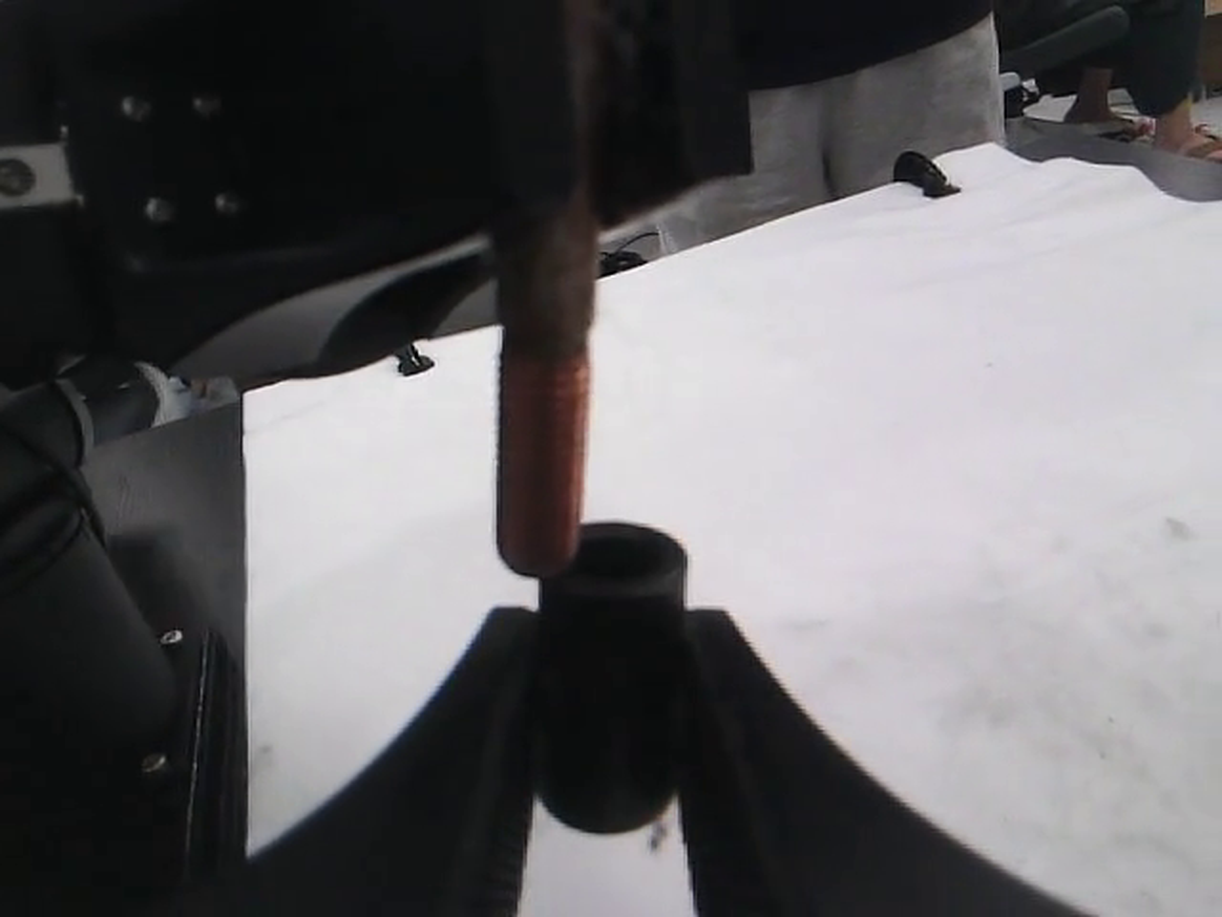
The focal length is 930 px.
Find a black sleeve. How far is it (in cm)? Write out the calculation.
Position in the image: (608, 679)
Opposite edges: (611, 522), (611, 833)
Span in the image = 833 - 522 = 311 px
True span ≈ 3.6 cm
Distance = focal length × true span / span in the image = 930 × 3.6 / 311 = 10.8 cm
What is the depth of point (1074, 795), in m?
0.268
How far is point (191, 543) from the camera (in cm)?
49.4
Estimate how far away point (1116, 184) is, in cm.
62.8
